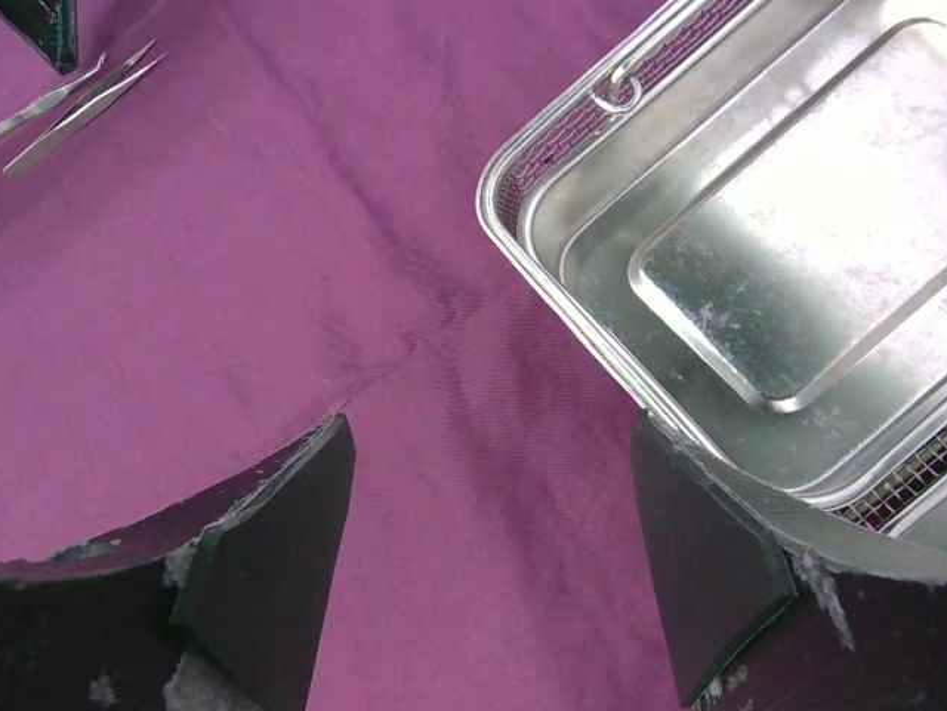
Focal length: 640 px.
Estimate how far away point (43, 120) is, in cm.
42.0
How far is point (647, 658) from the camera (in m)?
0.242
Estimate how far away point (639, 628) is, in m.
0.245
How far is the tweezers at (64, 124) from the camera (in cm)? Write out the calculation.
Real span ≈ 10.4 cm
Endpoints: (4, 173), (129, 73)
Span in pixels = √((129 − 4)² + (173 − 73)²) = 160 px
Depth = focal length × real span ÷ span in pixels = 640 × 10.4 ÷ 160 = 41.6 cm
